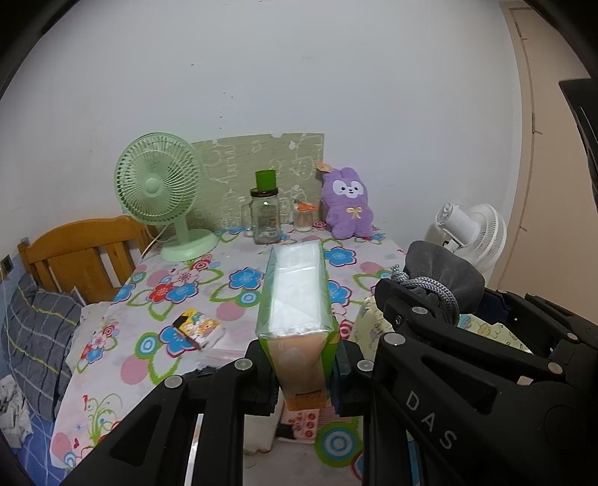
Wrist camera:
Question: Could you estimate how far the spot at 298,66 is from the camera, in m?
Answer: 0.483 meters

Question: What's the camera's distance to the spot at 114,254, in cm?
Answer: 62.2 centimeters

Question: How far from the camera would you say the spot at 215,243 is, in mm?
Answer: 591 millimeters

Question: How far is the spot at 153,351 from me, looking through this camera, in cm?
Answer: 28.6 centimeters

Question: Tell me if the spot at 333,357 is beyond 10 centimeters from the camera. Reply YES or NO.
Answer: NO

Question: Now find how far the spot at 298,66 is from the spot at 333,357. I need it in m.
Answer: 0.718 meters

